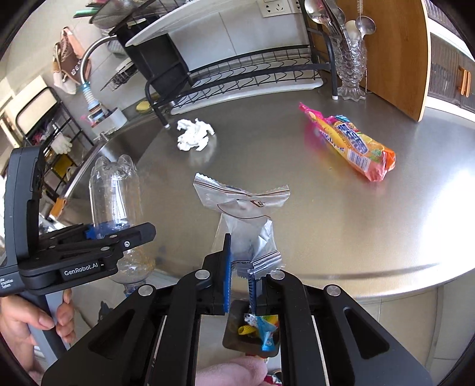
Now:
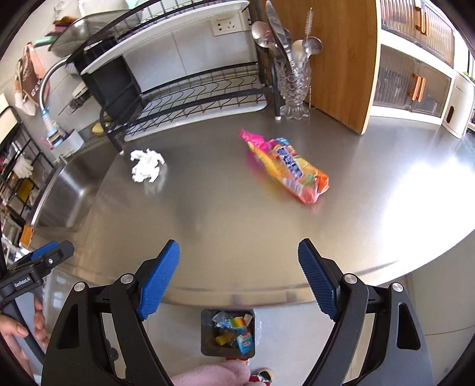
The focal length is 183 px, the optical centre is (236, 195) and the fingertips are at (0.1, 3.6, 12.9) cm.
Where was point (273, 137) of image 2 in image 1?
[332, 114]
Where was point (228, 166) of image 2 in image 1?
[286, 138]
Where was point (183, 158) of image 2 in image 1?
[235, 131]
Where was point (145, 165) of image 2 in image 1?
[193, 135]
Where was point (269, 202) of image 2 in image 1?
[331, 178]
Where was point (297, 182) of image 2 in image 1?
[364, 156]
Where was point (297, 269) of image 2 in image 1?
[355, 257]
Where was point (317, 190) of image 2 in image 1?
[385, 166]
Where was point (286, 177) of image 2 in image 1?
[352, 149]
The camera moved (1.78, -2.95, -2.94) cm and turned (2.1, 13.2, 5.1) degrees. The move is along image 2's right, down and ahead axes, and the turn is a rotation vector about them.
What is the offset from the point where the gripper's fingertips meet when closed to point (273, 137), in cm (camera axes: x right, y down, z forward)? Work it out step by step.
Match in image 1: (332, 114)
Lens distortion: too large to triangulate
Estimated depth ≈ 32.0 cm
Right of the camera ≈ 6.7 cm
Down from the camera ≈ -10.7 cm
From the fingertips = (right, down, depth) - fingertips = (6.7, -10.7, 32.0) - (0.1, 3.6, 12.9) = (6.6, -14.3, 19.1) cm
Between the fingers? no
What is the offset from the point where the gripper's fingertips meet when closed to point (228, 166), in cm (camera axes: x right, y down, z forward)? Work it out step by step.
Match in image 1: (286, 138)
Lens distortion: too large to triangulate
Estimated depth ≈ 29.5 cm
Right of the camera = (x - centre x) * depth / focal length = (228 - 236) * 29.5 / 183 = -1.3 cm
Down from the camera = (y - centre y) * depth / focal length = (166 - 195) * 29.5 / 183 = -4.7 cm
From the fingertips = (right, down, depth) - fingertips = (-1.3, -4.7, 29.5) - (0.1, 3.6, 12.9) = (-1.4, -8.3, 16.6) cm
Between the fingers? no
